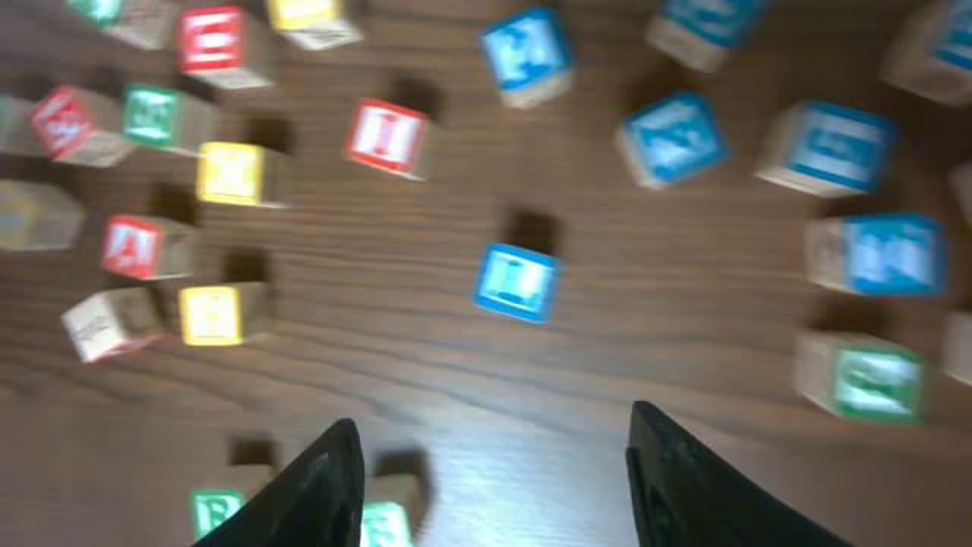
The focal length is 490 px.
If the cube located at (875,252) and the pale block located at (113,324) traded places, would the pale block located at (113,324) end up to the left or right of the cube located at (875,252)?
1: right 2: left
1
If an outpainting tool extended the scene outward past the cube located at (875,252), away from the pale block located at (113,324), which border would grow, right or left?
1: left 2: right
2
